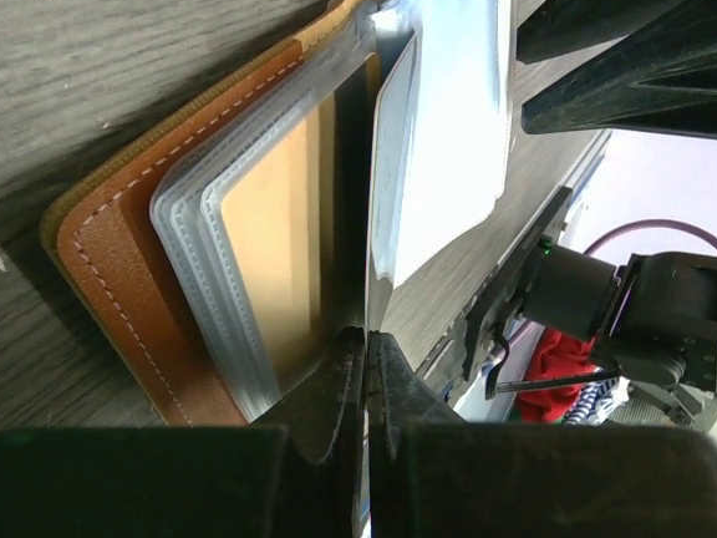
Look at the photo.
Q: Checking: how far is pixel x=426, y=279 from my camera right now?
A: From the viewpoint of this photo, pixel x=426, y=279 is 9.5 in away.
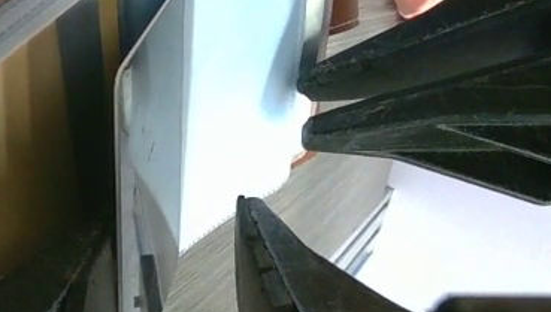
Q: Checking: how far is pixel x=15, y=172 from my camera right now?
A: From the viewpoint of this photo, pixel x=15, y=172 is 4.2 in away.
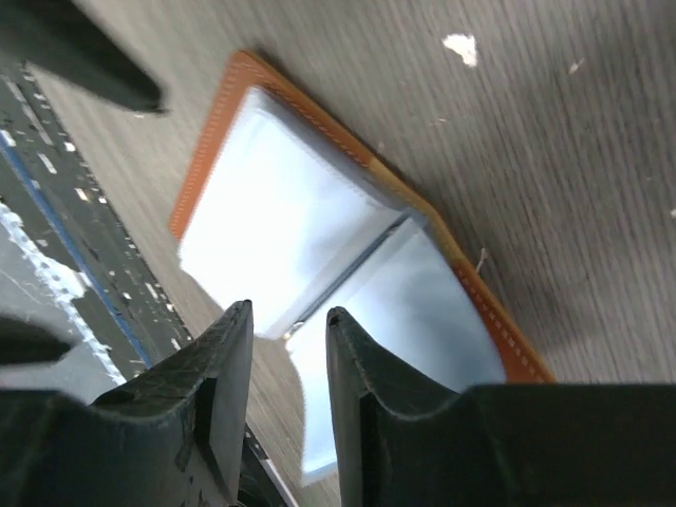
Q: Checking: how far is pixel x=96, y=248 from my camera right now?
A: From the viewpoint of this photo, pixel x=96, y=248 is 10.4 in away.
